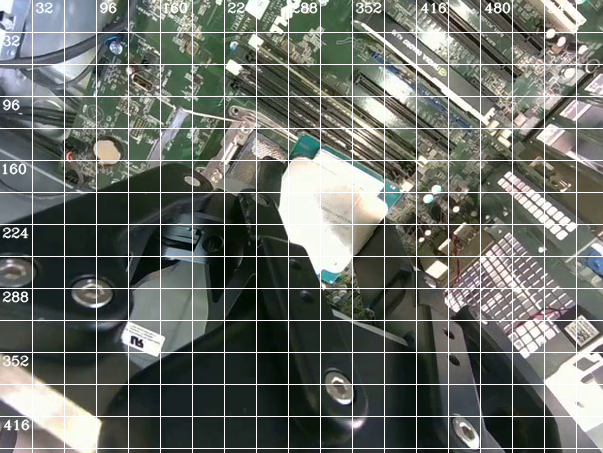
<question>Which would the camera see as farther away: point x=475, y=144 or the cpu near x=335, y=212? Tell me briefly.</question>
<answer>The farther one is point x=475, y=144.</answer>
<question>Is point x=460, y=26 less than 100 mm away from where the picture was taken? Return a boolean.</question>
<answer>False</answer>
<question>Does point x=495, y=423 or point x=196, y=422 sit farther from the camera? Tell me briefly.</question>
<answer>That would be point x=495, y=423.</answer>
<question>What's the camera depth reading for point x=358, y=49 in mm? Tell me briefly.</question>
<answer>Maybe 250 mm.</answer>
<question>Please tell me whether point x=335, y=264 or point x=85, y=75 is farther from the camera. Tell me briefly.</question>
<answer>Probably point x=85, y=75.</answer>
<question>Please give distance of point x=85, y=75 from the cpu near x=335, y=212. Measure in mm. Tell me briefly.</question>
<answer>They're about 235 mm apart.</answer>
